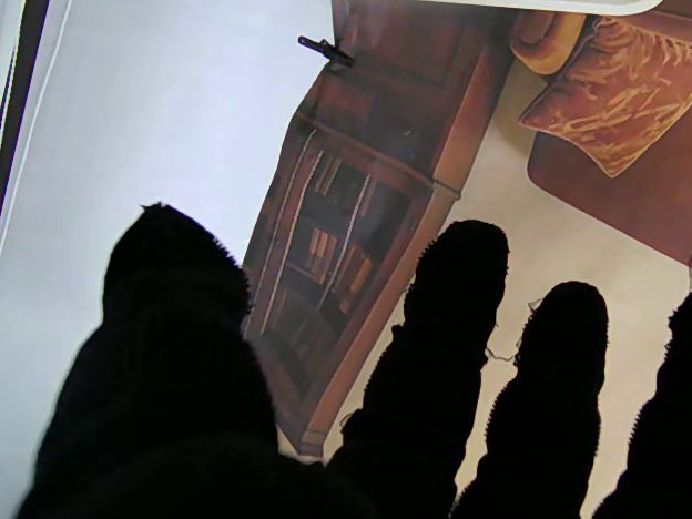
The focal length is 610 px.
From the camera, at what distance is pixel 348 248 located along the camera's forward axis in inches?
40.33

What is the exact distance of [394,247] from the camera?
0.973 meters

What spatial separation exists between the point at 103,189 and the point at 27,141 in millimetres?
130

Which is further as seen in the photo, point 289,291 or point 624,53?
point 289,291

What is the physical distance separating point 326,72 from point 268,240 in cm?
31.2

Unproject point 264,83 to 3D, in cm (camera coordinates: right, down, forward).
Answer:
(-13.8, -31.1, 109.6)

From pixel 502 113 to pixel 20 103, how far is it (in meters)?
0.709

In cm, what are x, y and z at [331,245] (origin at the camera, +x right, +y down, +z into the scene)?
(-2.0, -2.5, 104.5)

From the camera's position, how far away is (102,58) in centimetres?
96.9

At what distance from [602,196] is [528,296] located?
184 millimetres

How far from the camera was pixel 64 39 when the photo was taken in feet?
3.042

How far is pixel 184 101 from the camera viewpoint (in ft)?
3.453

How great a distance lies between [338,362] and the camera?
3.452 ft

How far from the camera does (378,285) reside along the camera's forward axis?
0.994 m

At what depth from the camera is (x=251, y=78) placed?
42.71 inches

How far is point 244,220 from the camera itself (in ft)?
3.856

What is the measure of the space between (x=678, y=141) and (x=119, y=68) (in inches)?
32.53

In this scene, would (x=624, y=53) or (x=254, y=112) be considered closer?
(x=624, y=53)

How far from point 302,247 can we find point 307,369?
0.706 ft

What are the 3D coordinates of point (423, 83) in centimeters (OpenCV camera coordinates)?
(12.3, -27.5, 93.6)
